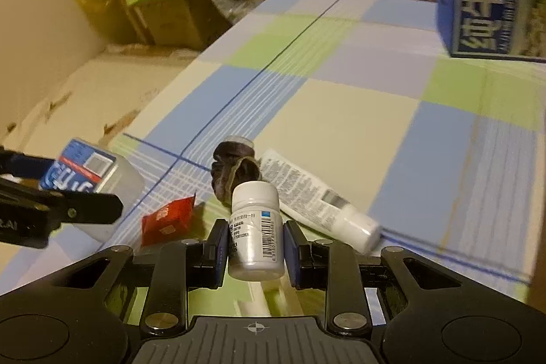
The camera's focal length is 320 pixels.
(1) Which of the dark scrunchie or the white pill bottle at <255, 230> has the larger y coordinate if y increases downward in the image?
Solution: the white pill bottle
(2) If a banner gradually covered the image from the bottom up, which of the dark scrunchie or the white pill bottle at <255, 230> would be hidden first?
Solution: the white pill bottle
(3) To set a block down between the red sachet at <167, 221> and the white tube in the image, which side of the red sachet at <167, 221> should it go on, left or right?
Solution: right
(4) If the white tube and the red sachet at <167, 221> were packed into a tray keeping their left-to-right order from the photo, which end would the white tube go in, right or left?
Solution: right
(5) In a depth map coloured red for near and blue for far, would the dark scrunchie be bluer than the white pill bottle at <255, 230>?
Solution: yes
